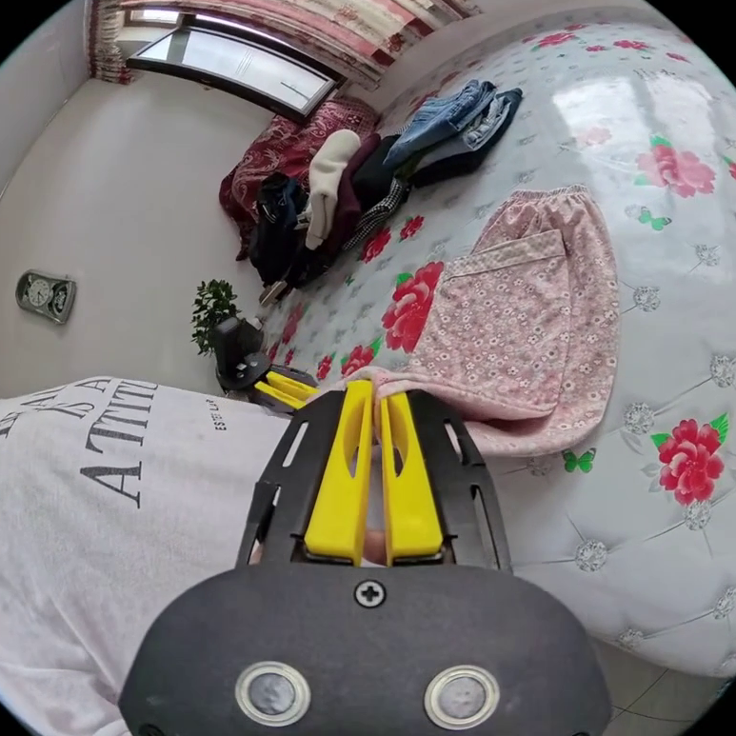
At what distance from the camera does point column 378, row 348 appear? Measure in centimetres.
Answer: 57.0 centimetres
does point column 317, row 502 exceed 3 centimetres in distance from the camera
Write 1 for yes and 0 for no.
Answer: 1
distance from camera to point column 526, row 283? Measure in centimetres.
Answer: 32.4 centimetres
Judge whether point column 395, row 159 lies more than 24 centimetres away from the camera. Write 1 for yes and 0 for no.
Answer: 1
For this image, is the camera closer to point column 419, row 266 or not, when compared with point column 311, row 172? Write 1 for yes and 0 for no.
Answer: 1
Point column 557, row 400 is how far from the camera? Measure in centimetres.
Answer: 24.6 centimetres
